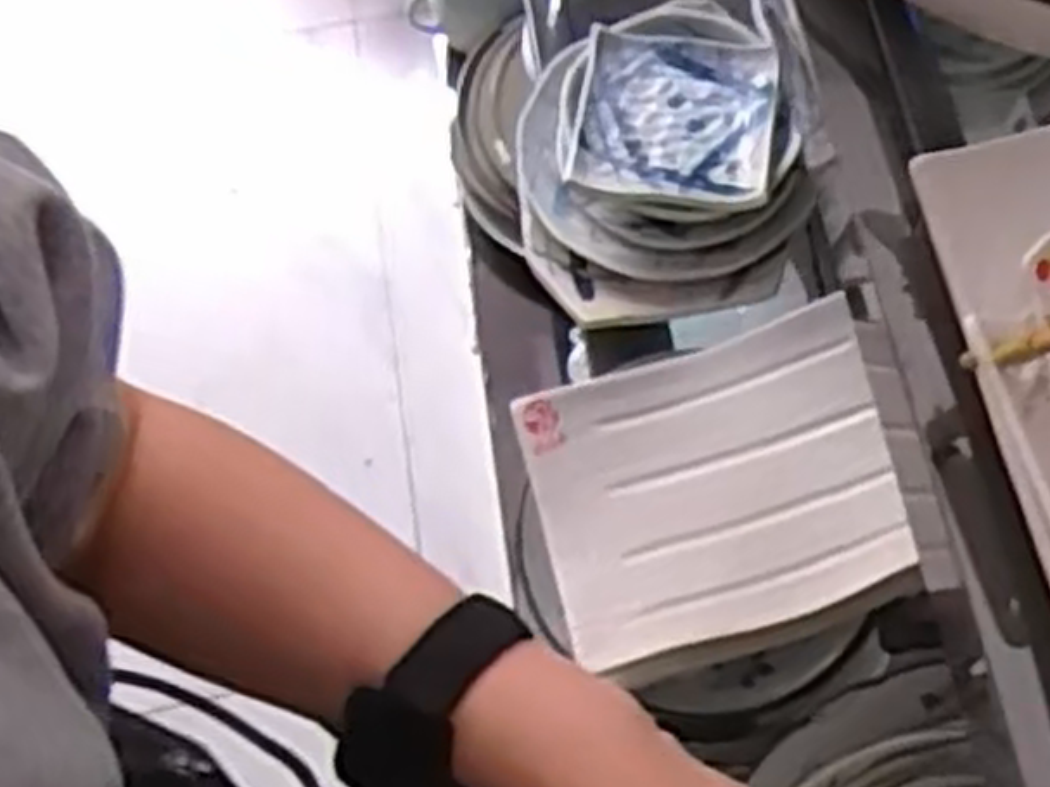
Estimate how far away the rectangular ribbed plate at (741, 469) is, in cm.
65.2
